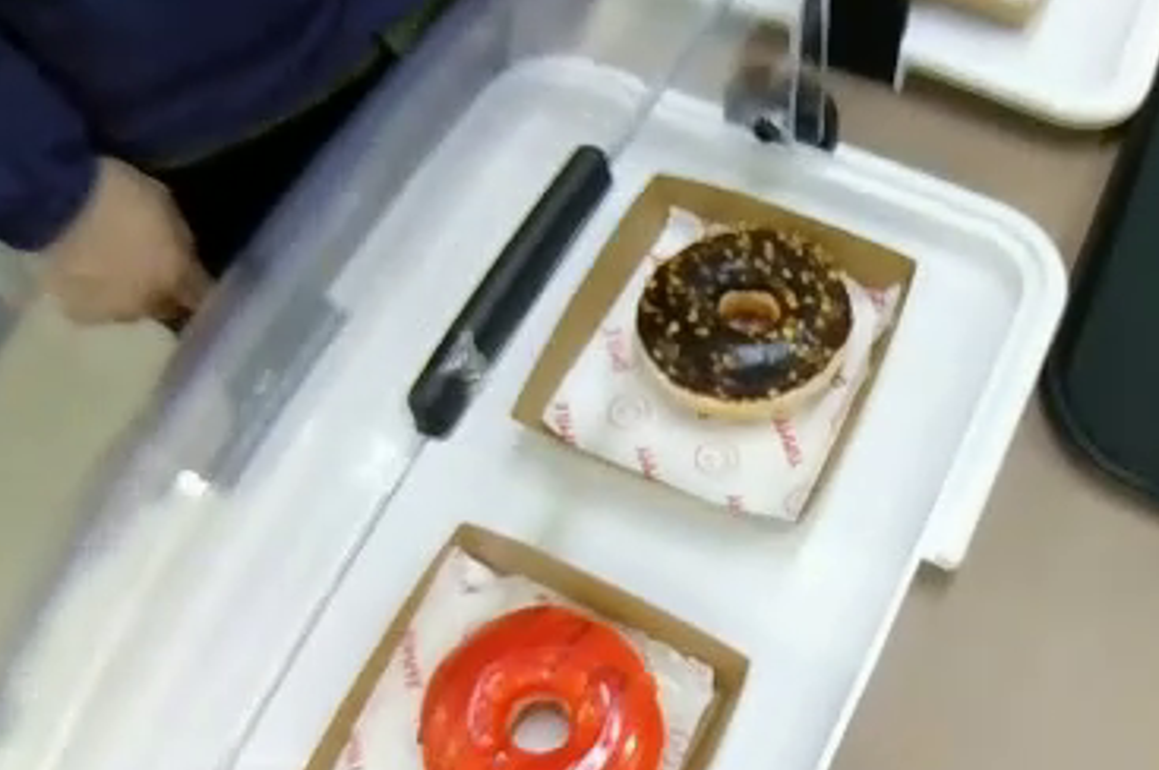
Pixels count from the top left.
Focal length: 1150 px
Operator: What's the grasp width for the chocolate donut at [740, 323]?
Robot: 9 cm
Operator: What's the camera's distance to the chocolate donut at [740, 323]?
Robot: 49 cm
